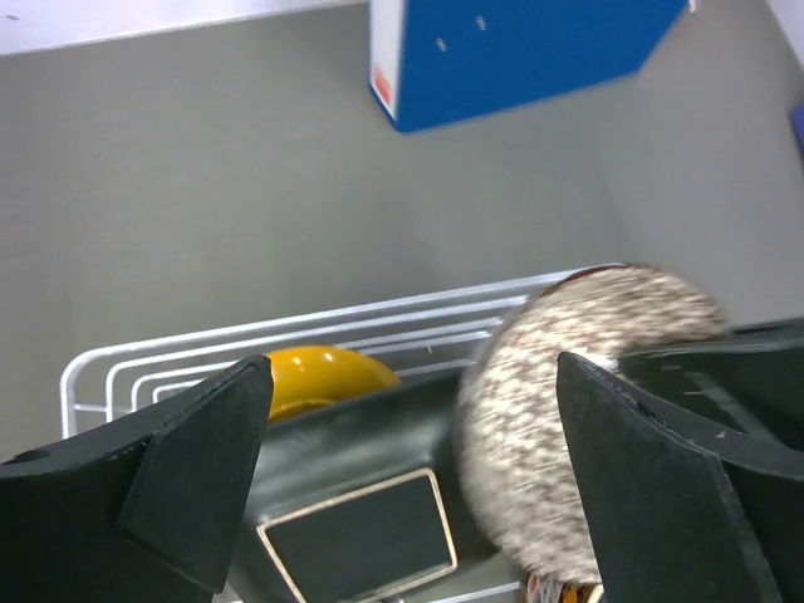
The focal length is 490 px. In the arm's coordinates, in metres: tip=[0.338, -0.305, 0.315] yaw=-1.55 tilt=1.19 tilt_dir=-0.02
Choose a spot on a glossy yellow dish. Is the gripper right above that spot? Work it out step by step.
Glossy yellow dish: at (314, 376)
Spot straight below the gripper: (389, 411)
Gap right in the picture ≈ -0.047 m
Gap up in the picture ≈ 0.026 m
Picture right, in the arm's axes = (cos(yaw), sin(yaw)) = (cos(-1.55), sin(-1.55)) = (0.021, -1.000)
Picture up, in the arm's axes = (-sin(yaw), cos(yaw)) = (1.000, 0.021)
Move = gap right · picture right + gap up · picture up = -0.047 · (0.021, -1.000) + 0.026 · (1.000, 0.021) = (0.025, 0.048) m
Goal = tip + move = (0.338, -0.305) + (0.025, 0.048) = (0.363, -0.257) m
Distance to move = √(0.025² + 0.048²) = 0.054 m
Lined up (within 0.02 m)? 0.054 ≥ 0.02, so no
